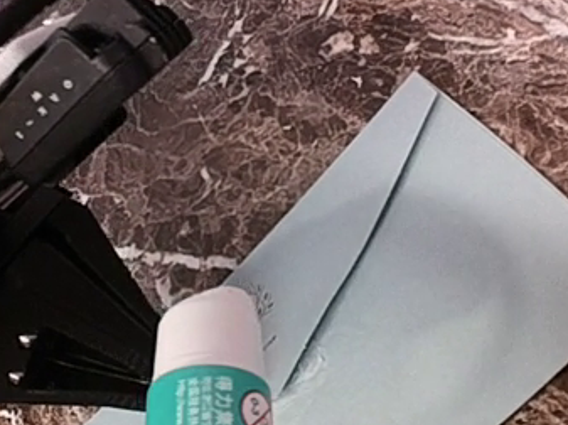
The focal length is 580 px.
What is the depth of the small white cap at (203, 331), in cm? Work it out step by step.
Physical span: about 1.9 cm
Edges: (159, 333), (260, 330)
Span in the image = sqrt((260 - 159)^2 + (333 - 330)^2) = 101 px
Distance from the camera = focal length * physical span / span in the image = 580 * 1.9 / 101 = 10.9 cm
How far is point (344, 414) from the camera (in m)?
0.176
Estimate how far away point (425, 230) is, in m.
0.178
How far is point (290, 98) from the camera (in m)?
0.239
